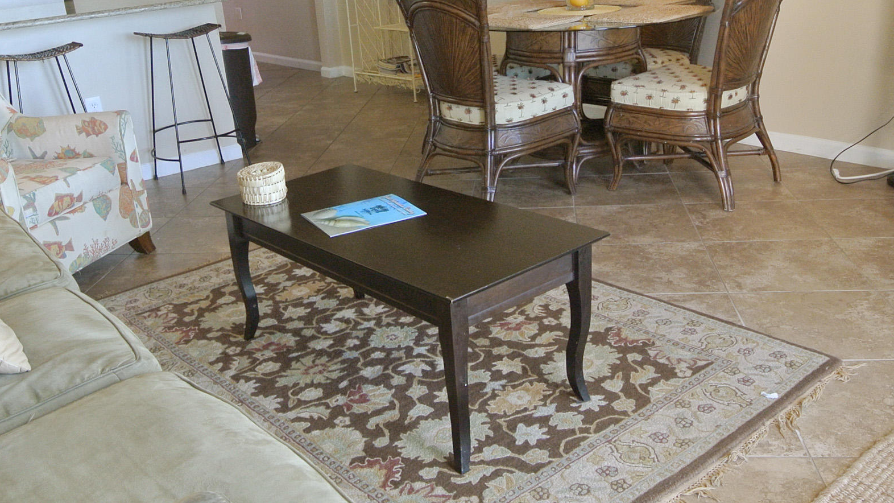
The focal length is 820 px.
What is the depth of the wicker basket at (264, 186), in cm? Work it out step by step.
Edges: (237, 182), (285, 182)
Actual size ≈ 13.9 cm
Size in pixels = 285 - 237 = 48 px
Depth = focal length · actual size / size in pixels = 820 · 13.9 / 48 = 237.5 cm
